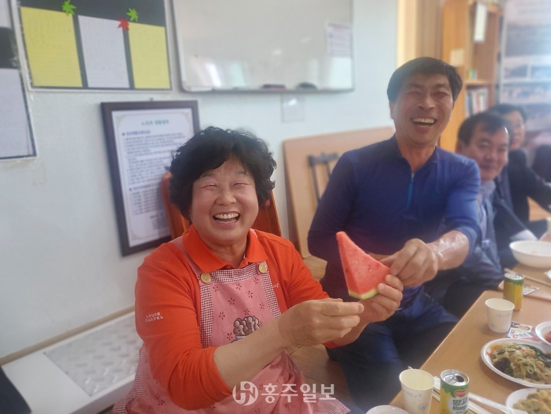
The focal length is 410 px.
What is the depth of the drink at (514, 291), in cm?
127.4
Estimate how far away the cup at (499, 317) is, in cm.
116.2
